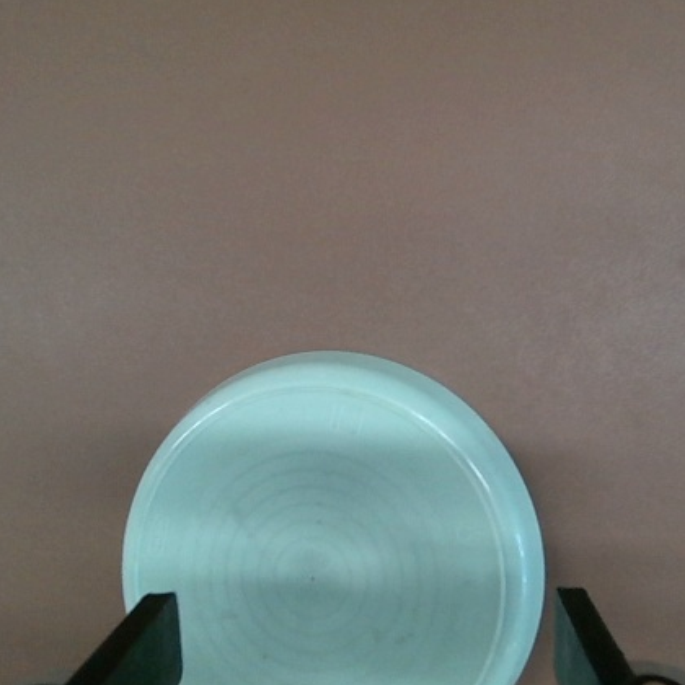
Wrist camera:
Measured from the camera, the plate at pixel (333,517) is 24.6 cm away.
Centering the tool tip on the plate at pixel (333,517) calls for a sideways translation of 1.9 cm left.
